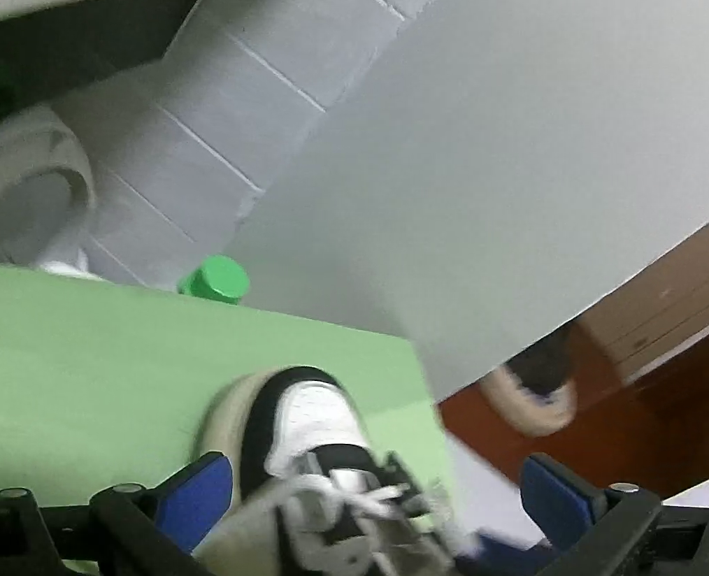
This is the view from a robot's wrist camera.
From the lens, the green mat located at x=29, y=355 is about 26.2 cm away.
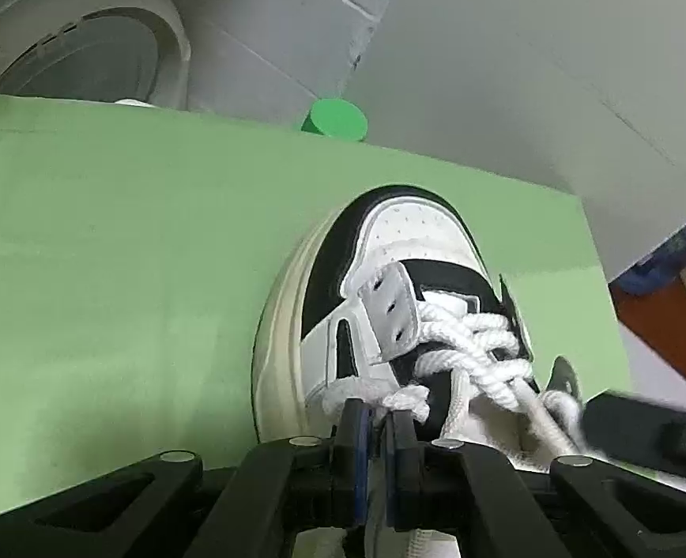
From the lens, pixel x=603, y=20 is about 33.2 cm away.
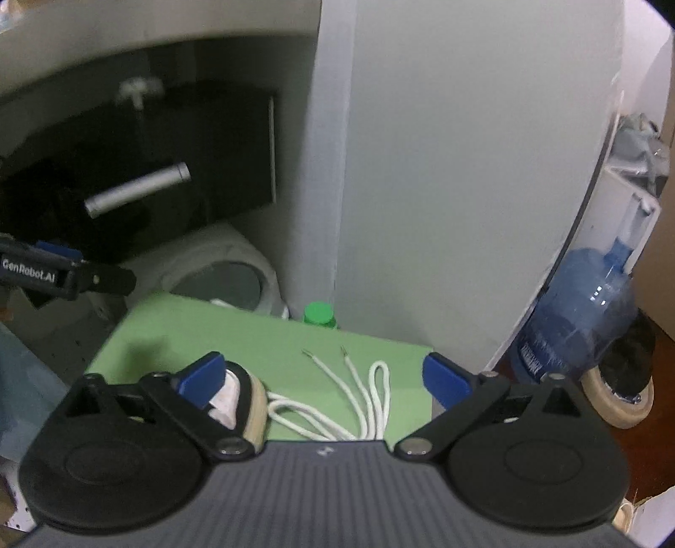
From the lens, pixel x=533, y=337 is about 68.8 cm away.
